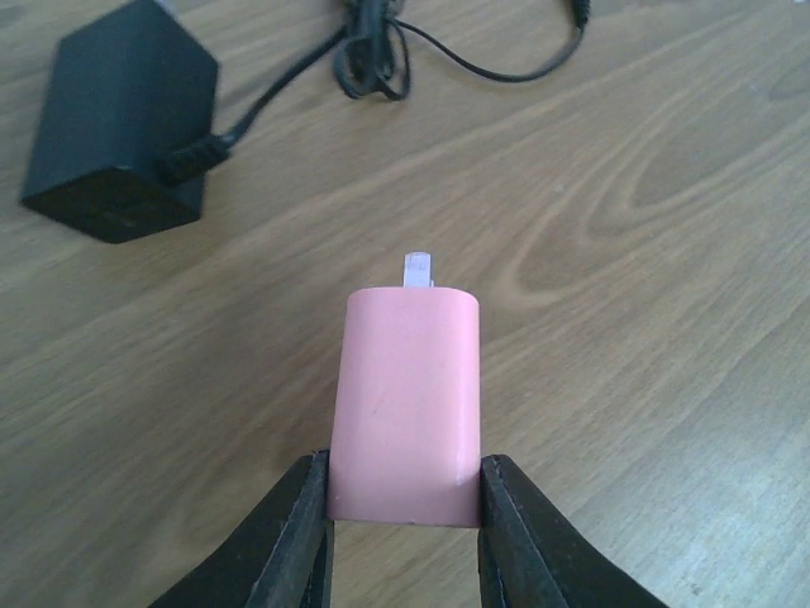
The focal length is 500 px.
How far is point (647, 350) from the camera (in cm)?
15.8
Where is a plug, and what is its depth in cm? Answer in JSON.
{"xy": [406, 433], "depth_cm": 8.4}
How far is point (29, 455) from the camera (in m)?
0.12
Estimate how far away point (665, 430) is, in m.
0.15
